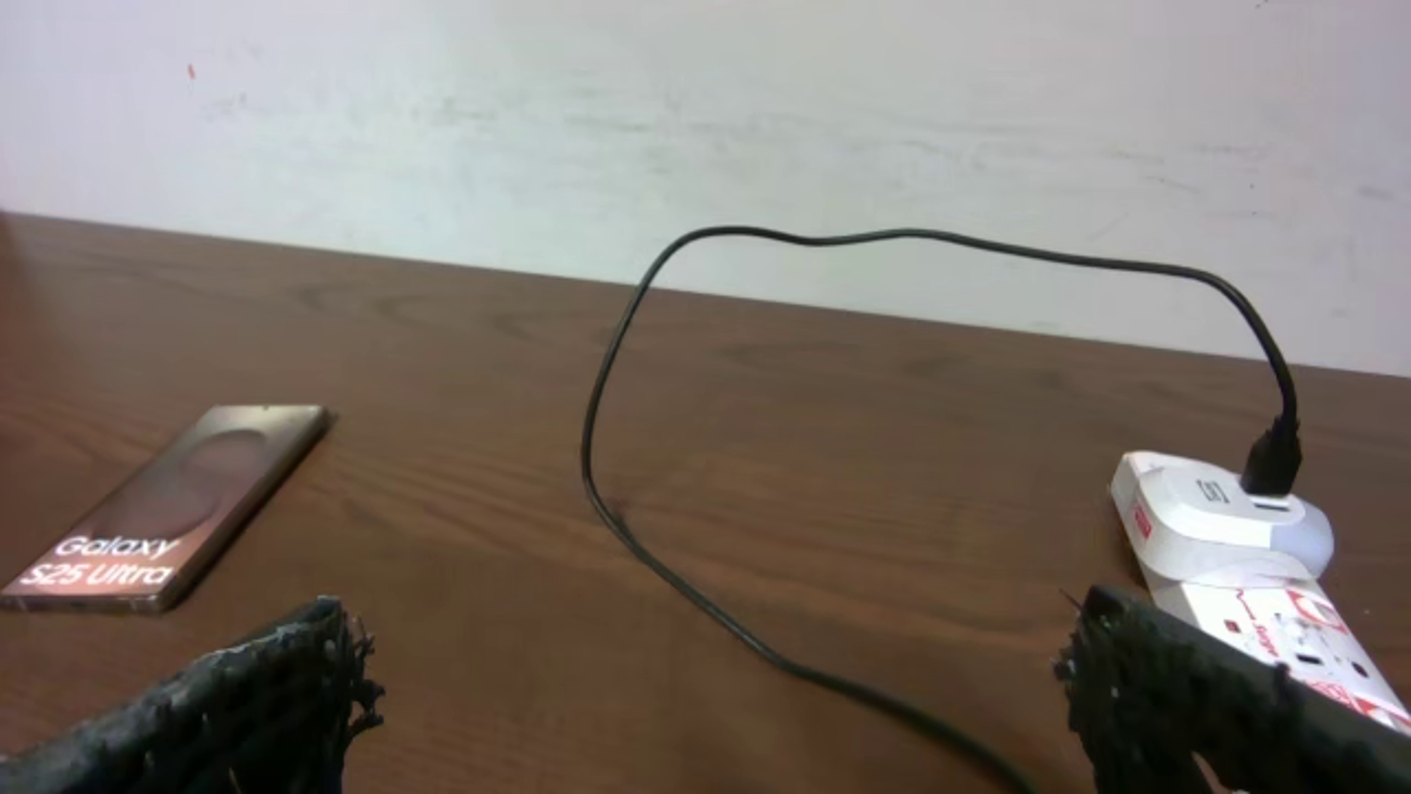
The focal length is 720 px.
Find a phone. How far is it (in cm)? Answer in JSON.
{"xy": [128, 561], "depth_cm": 32.5}
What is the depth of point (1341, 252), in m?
0.471
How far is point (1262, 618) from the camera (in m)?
0.287
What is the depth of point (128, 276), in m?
0.654
